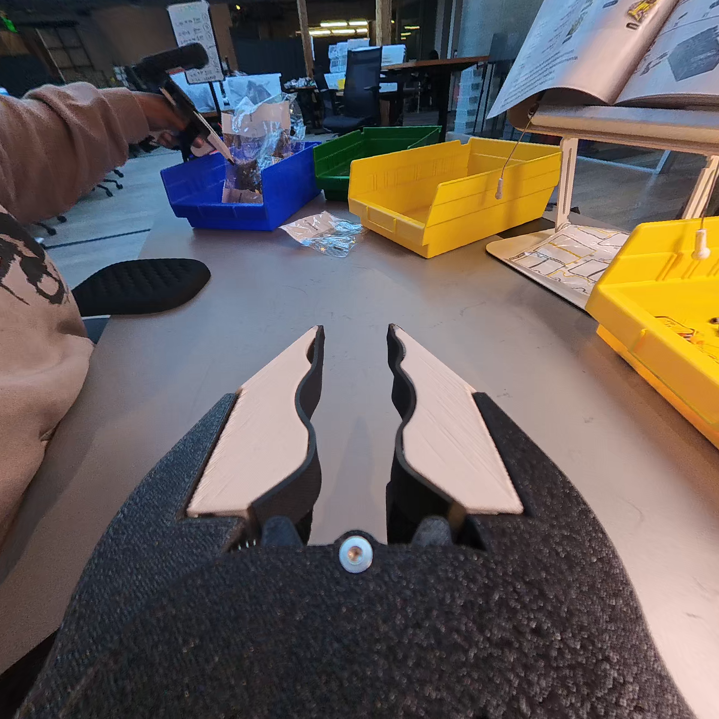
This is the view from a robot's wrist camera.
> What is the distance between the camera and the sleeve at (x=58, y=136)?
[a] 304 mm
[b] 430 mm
b
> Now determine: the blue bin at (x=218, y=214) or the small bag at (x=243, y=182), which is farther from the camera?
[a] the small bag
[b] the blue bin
a
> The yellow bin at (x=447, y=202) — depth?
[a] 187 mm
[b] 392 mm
b
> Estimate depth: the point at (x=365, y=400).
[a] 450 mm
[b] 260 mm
b
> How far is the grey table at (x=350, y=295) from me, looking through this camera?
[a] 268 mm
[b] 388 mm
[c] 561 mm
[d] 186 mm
b
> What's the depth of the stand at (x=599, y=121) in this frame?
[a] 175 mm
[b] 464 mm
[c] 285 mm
c
